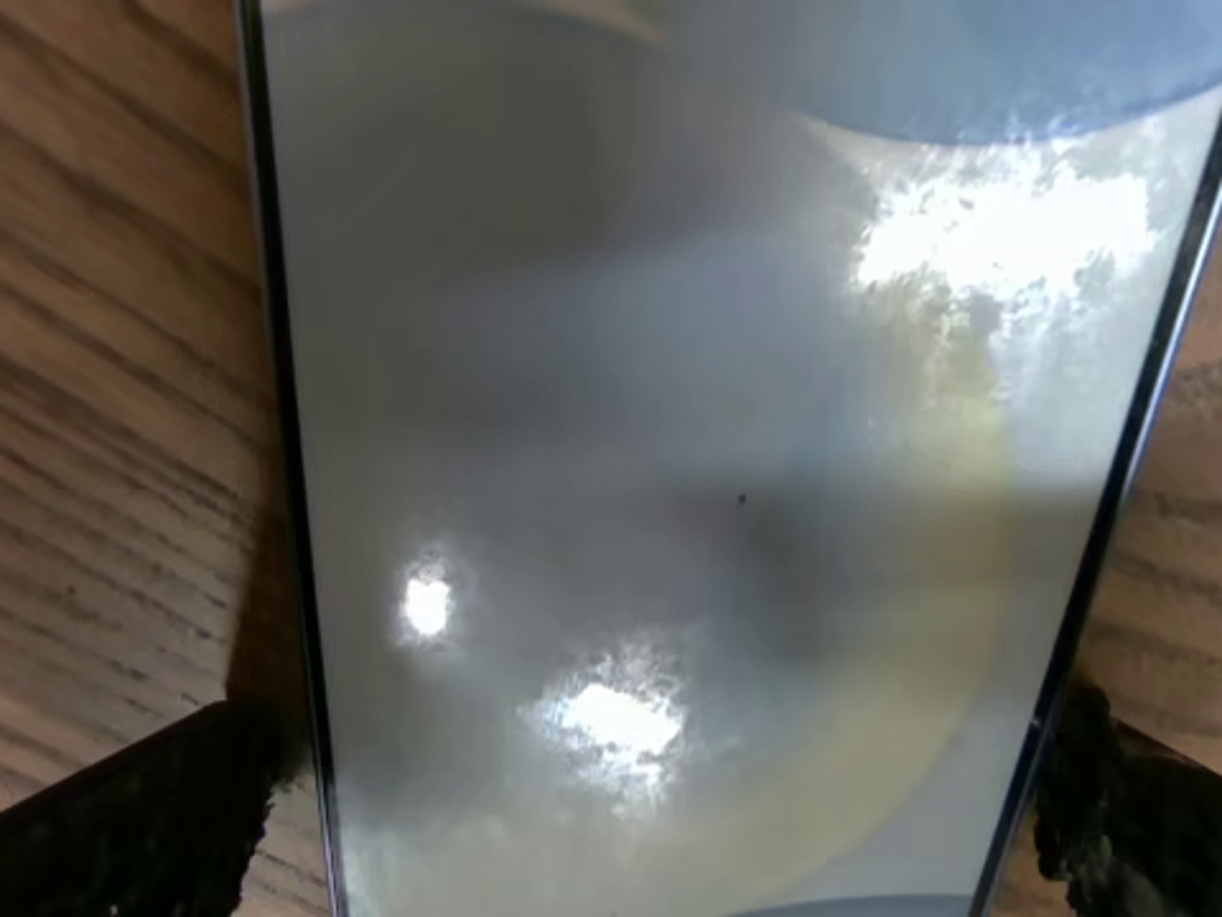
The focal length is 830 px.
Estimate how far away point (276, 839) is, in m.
0.105
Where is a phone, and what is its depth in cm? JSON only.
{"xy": [734, 263], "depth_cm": 6.7}
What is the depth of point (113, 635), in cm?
9.3
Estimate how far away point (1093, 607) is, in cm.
8.9
